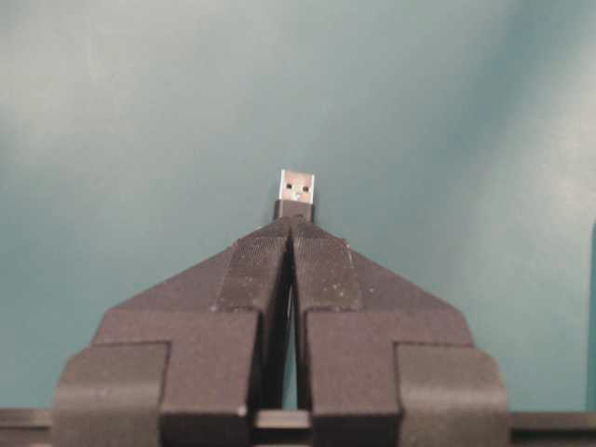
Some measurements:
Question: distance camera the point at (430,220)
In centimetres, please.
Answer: around 19.4 centimetres

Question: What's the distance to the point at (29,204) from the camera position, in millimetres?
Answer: around 181 millimetres

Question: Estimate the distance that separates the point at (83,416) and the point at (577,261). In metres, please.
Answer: around 0.172 metres

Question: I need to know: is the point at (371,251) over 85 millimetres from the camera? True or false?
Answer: true

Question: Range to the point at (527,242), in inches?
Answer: around 7.8 inches

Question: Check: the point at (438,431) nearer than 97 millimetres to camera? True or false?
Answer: true

